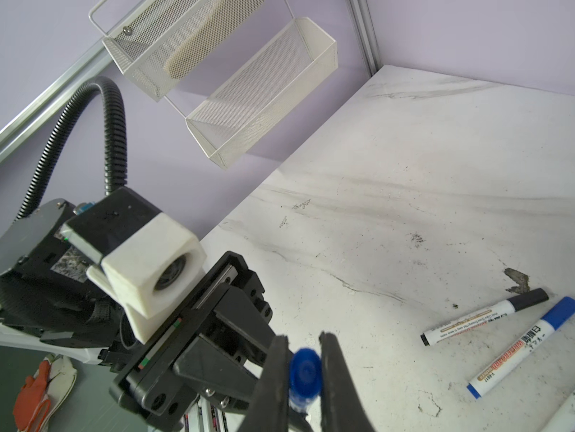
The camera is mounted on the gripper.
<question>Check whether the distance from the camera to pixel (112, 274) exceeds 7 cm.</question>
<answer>Yes</answer>
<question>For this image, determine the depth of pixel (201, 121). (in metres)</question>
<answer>0.554 m</answer>
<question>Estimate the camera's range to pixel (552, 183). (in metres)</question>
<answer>0.295 m</answer>
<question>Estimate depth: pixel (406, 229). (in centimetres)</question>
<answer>37.7 cm</answer>
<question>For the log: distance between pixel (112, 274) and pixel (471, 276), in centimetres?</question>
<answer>36.8 cm</answer>
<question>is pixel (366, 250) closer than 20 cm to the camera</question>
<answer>No</answer>
